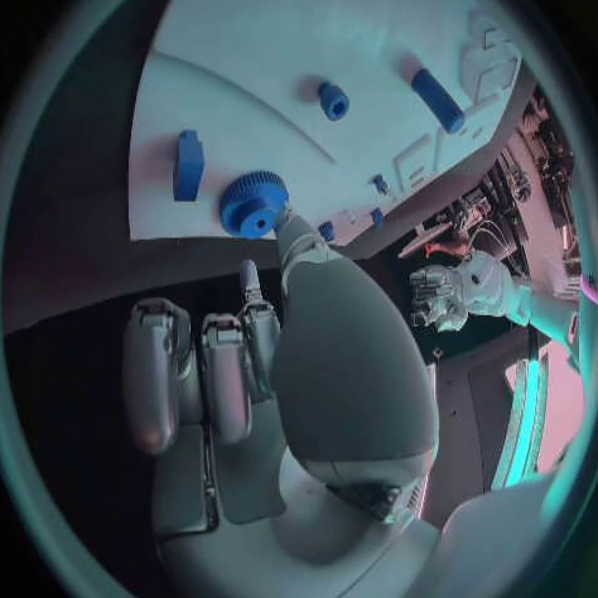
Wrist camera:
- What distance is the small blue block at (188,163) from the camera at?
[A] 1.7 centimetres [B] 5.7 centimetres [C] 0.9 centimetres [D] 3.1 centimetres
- [B] 5.7 centimetres
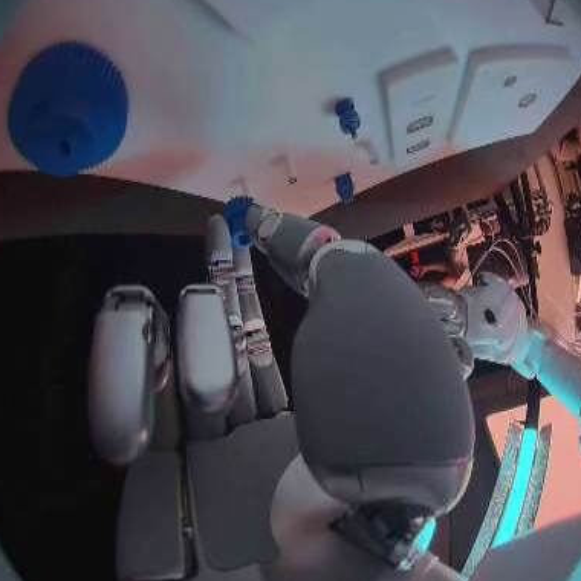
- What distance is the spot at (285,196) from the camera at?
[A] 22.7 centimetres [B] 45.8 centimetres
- [A] 22.7 centimetres
